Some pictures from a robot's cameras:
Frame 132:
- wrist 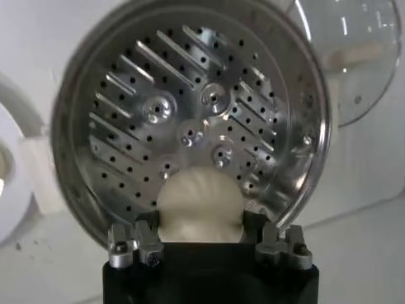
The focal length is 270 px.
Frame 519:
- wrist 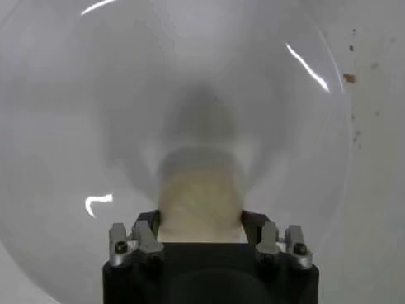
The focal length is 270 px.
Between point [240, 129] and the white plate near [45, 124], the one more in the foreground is the white plate near [45, 124].
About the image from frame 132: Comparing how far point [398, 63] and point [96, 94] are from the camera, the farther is point [398, 63].
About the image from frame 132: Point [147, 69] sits 308 mm from the camera.
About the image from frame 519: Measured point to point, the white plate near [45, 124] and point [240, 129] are 169 mm apart.
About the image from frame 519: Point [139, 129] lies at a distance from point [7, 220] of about 134 mm.
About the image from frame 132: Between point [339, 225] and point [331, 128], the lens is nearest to point [331, 128].
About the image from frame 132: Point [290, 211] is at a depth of 322 mm.
